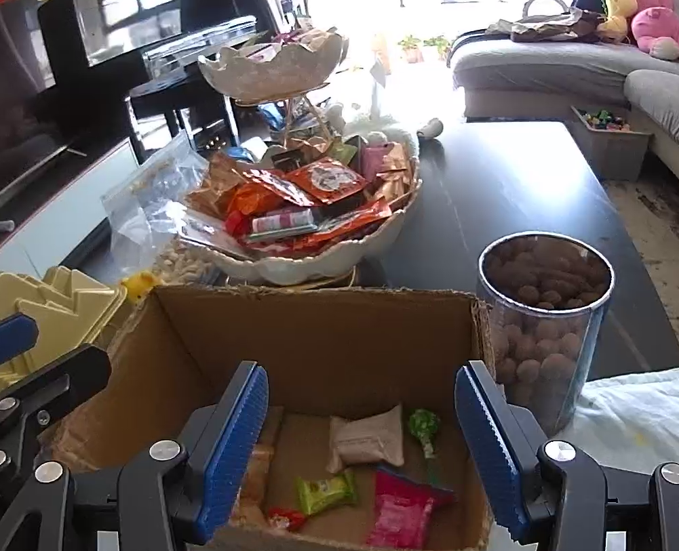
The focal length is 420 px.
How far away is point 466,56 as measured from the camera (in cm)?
150.0

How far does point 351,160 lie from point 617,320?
367mm

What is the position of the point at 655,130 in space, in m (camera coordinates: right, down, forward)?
(1.086, -0.492, 1.075)

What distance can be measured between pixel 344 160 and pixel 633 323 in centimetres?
39.0

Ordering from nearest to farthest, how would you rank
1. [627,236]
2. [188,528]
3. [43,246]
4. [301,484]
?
[188,528]
[301,484]
[627,236]
[43,246]

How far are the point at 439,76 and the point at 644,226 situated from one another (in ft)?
7.740

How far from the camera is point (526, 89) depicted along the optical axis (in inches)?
56.79

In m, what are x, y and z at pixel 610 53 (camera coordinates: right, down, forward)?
(1.130, -0.929, 1.302)

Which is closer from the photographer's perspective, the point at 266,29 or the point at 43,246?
the point at 43,246

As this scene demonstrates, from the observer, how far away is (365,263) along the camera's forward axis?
0.516m

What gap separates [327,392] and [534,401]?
6.10 inches

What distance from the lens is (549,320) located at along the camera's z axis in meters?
0.221

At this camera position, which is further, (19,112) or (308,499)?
(19,112)

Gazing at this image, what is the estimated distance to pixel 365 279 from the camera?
49.3cm

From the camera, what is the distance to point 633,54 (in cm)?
130.5

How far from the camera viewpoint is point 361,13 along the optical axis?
11.259 ft

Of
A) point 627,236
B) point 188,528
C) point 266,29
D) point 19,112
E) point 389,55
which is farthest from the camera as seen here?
point 389,55

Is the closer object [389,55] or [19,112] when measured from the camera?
[19,112]

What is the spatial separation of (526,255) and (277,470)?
0.841 feet

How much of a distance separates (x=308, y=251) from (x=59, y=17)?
1.675 m

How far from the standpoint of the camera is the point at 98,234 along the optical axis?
1360 mm

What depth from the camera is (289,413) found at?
35.1cm

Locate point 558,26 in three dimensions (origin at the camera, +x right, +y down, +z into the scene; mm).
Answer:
(976, -1115, 1448)
